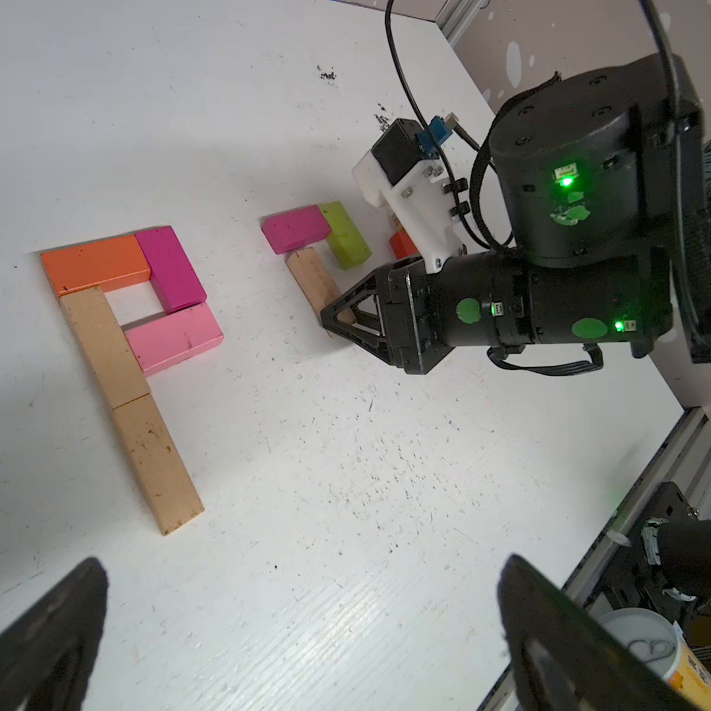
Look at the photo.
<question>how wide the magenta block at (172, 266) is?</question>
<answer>3.0 centimetres</answer>
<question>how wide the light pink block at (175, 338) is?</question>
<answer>3.1 centimetres</answer>
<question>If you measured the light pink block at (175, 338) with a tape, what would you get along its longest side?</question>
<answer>5.8 centimetres</answer>
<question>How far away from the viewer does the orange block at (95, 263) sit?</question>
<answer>26.3 centimetres</answer>
